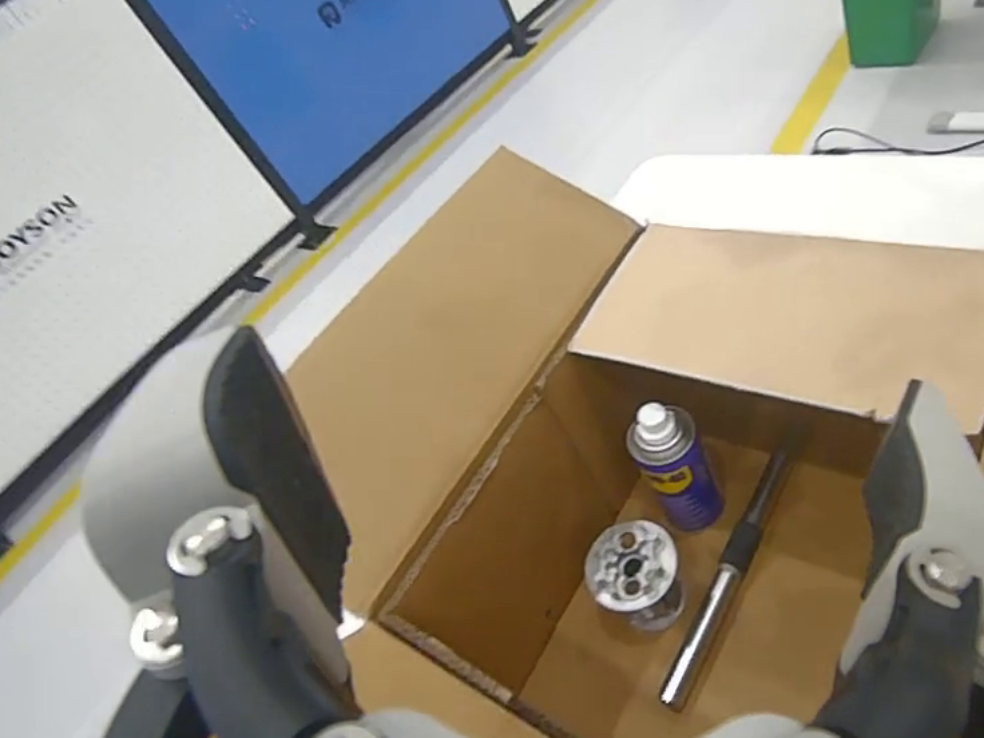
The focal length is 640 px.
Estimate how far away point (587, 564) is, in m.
0.402
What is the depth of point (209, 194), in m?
2.127
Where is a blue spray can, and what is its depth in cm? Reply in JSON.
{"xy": [677, 480], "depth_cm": 39.9}
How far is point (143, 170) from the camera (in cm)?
196.0
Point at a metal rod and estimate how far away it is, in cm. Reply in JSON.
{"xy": [726, 566], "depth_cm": 40.9}
